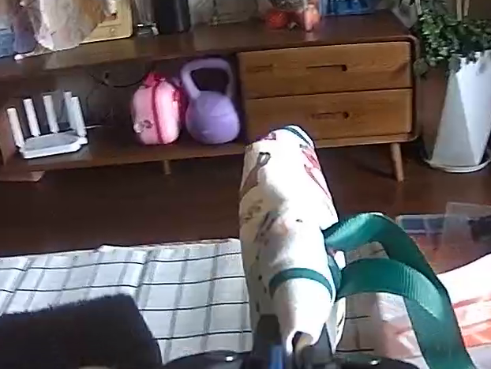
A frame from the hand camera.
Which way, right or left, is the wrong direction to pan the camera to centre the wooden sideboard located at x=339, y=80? left
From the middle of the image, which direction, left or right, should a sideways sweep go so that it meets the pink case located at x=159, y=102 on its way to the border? left
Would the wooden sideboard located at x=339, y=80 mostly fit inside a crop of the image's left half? no
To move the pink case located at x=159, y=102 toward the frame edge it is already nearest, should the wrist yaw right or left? right
